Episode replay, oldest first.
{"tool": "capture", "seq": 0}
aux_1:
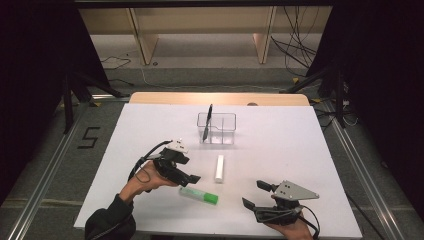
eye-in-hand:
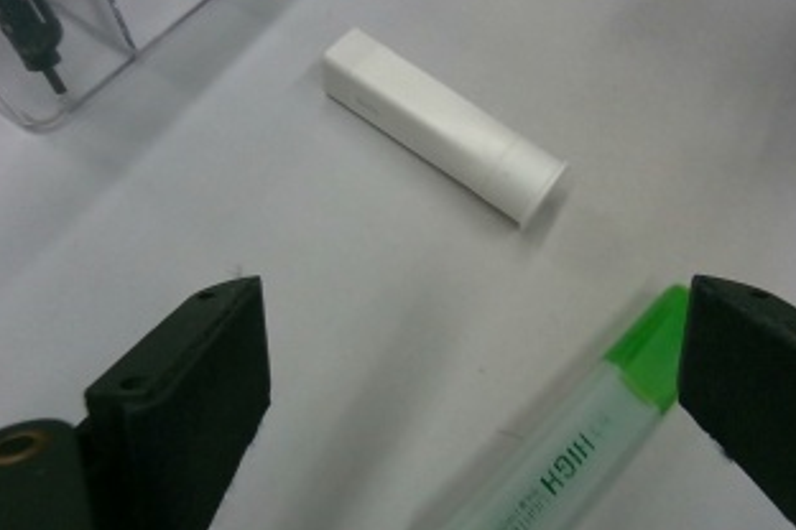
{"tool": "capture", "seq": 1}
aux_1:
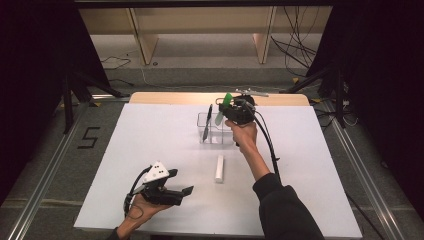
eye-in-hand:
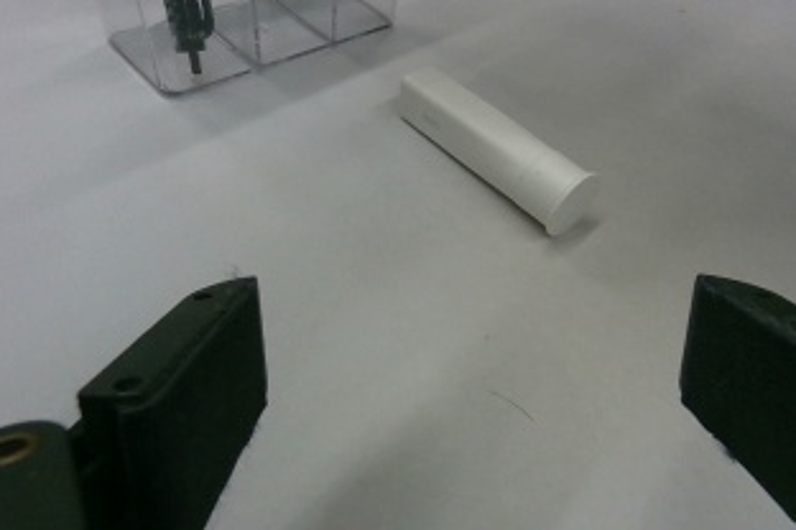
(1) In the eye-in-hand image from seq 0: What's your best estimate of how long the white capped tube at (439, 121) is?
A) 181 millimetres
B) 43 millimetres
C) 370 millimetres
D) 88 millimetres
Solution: D
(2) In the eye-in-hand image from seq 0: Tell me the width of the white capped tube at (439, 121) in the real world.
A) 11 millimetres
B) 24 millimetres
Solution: B
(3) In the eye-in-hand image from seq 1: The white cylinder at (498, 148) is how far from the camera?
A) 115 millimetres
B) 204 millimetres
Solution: B
